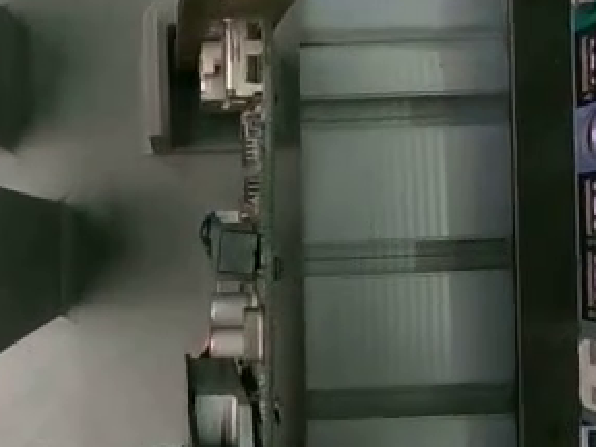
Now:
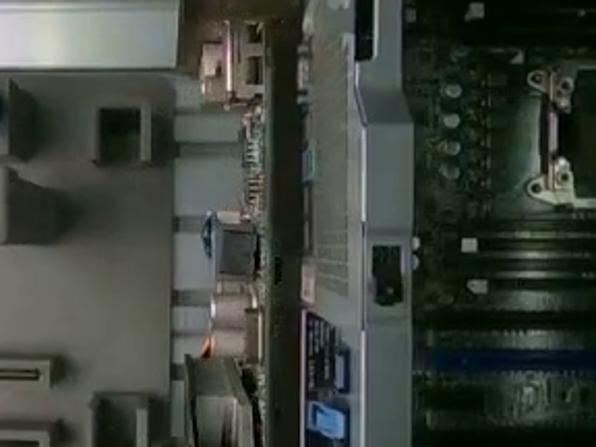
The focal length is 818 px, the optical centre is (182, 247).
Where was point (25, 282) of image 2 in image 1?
[19, 387]
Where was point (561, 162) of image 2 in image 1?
out of view
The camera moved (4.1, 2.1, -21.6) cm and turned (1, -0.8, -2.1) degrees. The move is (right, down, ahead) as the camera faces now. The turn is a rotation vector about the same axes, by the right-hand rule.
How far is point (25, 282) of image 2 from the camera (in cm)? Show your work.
In image 1: (19, 387)
Lens distortion: small
With the camera's turn undone = (19, 387) rotated by (-1, 0.8, 2.1) degrees = (25, 395)
Parallax in y = 395 - 282 = 113 px
Pixels from centre = 395 - 247 = 148 px
Depth = (focal length · move down - pixels from centre · move ahead) / parallax = (818 · 2.1 - 148 · (-21.6)) / 113 = (1717.8 - (-3196.8)) / 113 = 4914.6 / 113 = 43.5 cm
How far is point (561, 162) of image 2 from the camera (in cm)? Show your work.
In image 1: out of view, so can't triangulate
Estimated depth ≈ 41.3 cm
